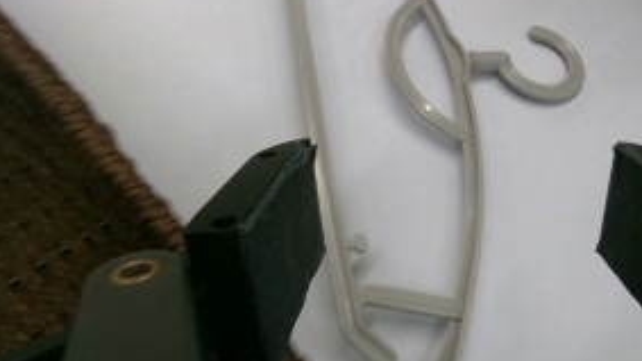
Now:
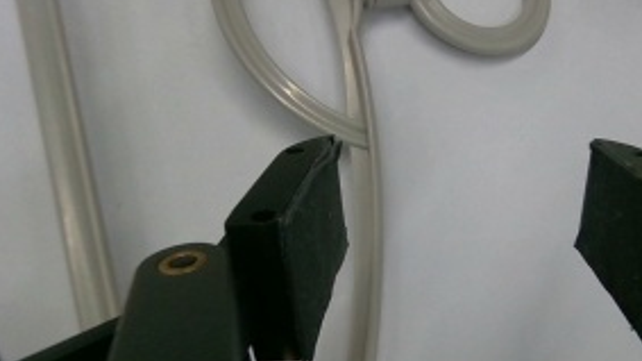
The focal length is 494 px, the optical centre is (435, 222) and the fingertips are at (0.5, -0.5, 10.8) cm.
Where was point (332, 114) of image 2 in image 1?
[452, 123]
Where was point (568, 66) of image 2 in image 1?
[597, 111]
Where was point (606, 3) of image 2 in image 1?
[622, 76]
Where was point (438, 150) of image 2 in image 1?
[516, 152]
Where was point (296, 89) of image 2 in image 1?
[431, 108]
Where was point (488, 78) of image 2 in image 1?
[546, 116]
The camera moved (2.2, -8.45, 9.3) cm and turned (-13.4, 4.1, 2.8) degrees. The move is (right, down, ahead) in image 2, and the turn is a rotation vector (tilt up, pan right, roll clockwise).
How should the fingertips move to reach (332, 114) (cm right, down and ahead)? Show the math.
Match in image 1: (452, 123)
Lens distortion: small
With the camera's turn undone = (452, 123) rotated by (13.4, -4.1, -2.8) degrees = (408, -6)
Parallax in y = -6 − 114 = -120 px
Pixels from centre = -6 − 222 = -228 px
Depth = (focal length × move down − pixels from centre × move ahead) ÷ parallax = (494 × (-8.45) − (-228) × 9.3) ÷ (-120) = (-4174.3 − (-2120.4)) ÷ (-120) = -2053.9 ÷ (-120) = 17.1 cm
Right of the camera = (x − centre x) × depth ÷ focal length = (332 − 435) × 17.1 ÷ 494 = -3.6 cm
Down from the camera = (y − centre y) × depth ÷ focal length = (114 − 222) × 17.1 ÷ 494 = -3.7 cm
Offset = (right, down, depth) − fingertips = (-3.6, -3.7, 17.1) − (0.5, -0.5, 10.8) = (-4.1, -3.2, 6.3) cm
Would the fingertips close on that exact spot? no
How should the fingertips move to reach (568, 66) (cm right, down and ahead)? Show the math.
Match in image 1: (597, 111)
Lens distortion: small
With the camera's turn undone = (597, 111) rotated by (13.4, -4.1, -2.8) degrees = (562, -23)
Parallax in y = -23 − 66 = -89 px
Pixels from centre = -23 − 222 = -245 px
Depth = (focal length × move down − pixels from centre × move ahead) ÷ parallax = (494 × (-8.45) − (-245) × 9.3) ÷ (-89) = (-4174.3 − (-2278.5)) ÷ (-89) = -1895.8 ÷ (-89) = 21.3 cm
Right of the camera = (x − centre x) × depth ÷ focal length = (568 − 435) × 21.3 ÷ 494 = 5.7 cm
Down from the camera = (y − centre y) × depth ÷ focal length = (66 − 222) × 21.3 ÷ 494 = -6.7 cm
Offset = (right, down, depth) − fingertips = (5.7, -6.7, 21.3) − (0.5, -0.5, 10.8) = (5.2, -6.2, 10.5) cm
Would the fingertips close on that exact spot? no
